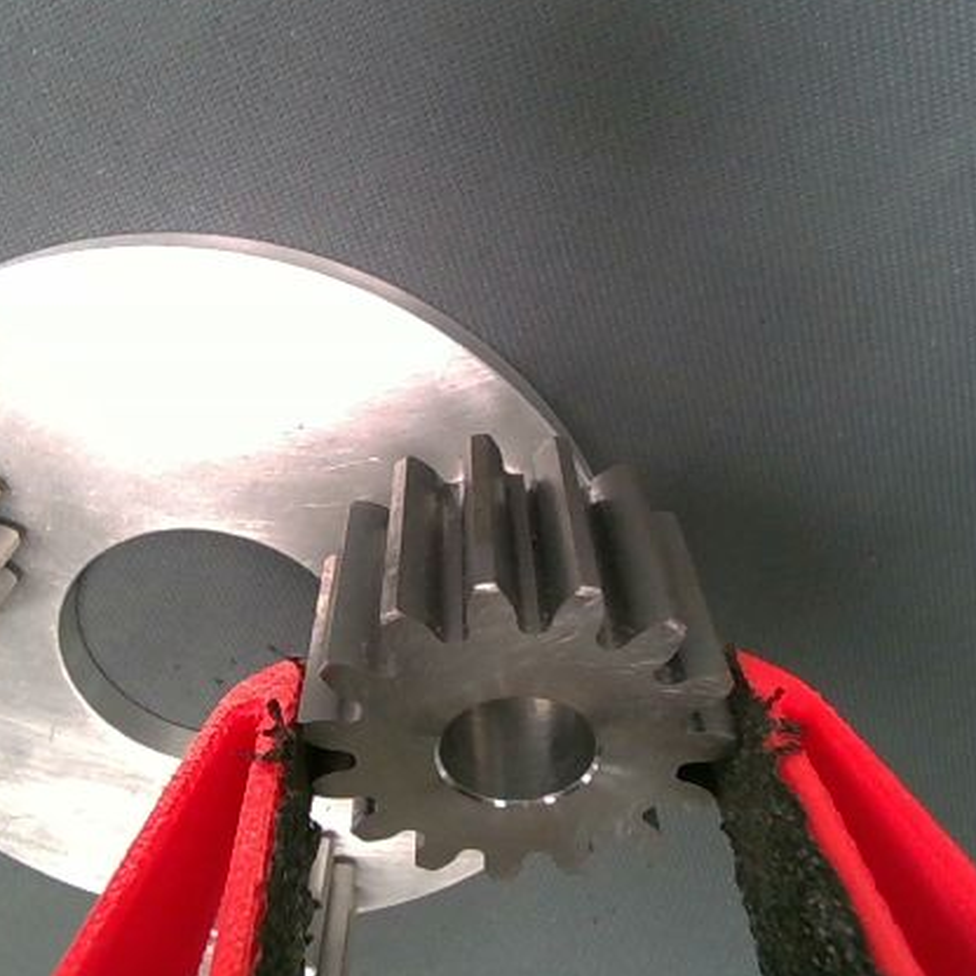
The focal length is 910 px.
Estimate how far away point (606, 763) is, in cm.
8.7
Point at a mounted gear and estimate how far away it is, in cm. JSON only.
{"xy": [522, 660], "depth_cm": 8.0}
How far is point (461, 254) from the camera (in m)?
0.124
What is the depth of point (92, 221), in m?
0.124
